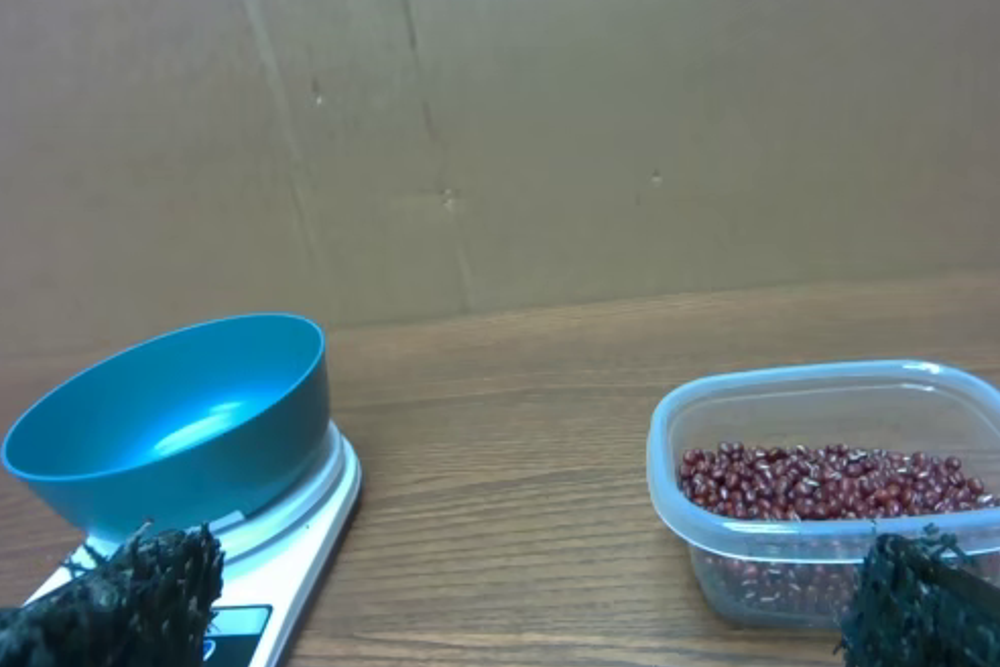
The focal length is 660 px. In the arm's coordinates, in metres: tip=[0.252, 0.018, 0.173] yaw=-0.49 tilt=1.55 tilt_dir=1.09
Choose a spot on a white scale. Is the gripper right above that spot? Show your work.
White scale: pixel (279, 541)
Spot straight below the gripper: below the image
Offset right in the image ≈ -0.168 m
Offset up in the image ≈ 0.195 m
Image right, in the arm's axes = (cos(yaw), sin(yaw)) = (cos(-0.49), sin(-0.49)) = (0.882, -0.471)
Image up, in the arm's axes = (-sin(yaw), cos(yaw)) = (0.471, 0.882)
Move = offset right × image right + offset up × image up = -0.168 × (0.882, -0.471) + 0.195 × (0.471, 0.882) = (-0.056, 0.251) m
New position = tip + move = (0.252, 0.018) + (-0.056, 0.251) = (0.196, 0.269) m
Length of the move = √((-0.056)² + 0.251²) = 0.257 m
Lined up (within 0.02 m)? 0.257 ≥ 0.02, so no
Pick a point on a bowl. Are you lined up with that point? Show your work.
Bowl: pixel (907, 407)
Spot straight below the gripper: below the image
Offset right in the image ≈ 0.161 m
Offset up in the image ≈ 0.206 m
Image right, in the arm's axes = (cos(yaw), sin(yaw)) = (cos(-0.49), sin(-0.49)) = (0.882, -0.471)
Image up, in the arm's axes = (-sin(yaw), cos(yaw)) = (0.471, 0.882)
Move = offset right × image right + offset up × image up = 0.161 × (0.882, -0.471) + 0.206 × (0.471, 0.882) = (0.239, 0.106) m
New position = tip + move = (0.252, 0.018) + (0.239, 0.106) = (0.491, 0.124) m
Length of the move = √(0.239² + 0.106²) = 0.261 m
Lined up (within 0.02 m)? 0.261 ≥ 0.02, so no
